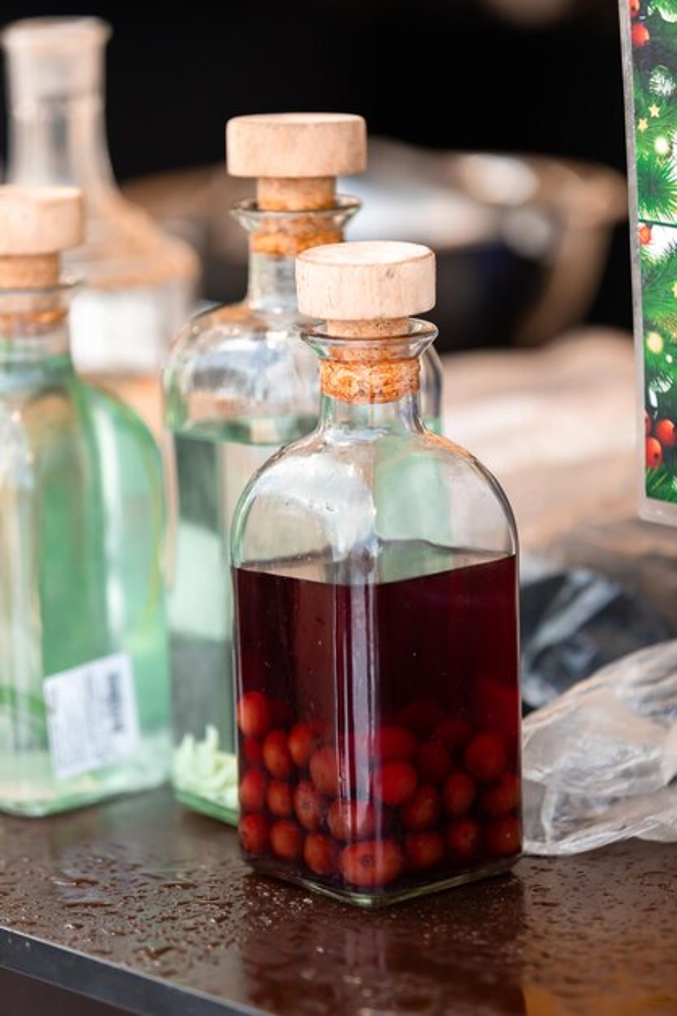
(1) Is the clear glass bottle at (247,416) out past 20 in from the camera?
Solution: yes
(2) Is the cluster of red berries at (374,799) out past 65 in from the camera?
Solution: no
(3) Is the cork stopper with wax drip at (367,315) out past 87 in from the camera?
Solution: no
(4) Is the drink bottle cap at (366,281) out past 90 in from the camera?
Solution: no
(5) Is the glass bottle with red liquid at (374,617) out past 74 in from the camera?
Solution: no
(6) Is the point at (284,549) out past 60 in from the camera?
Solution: no
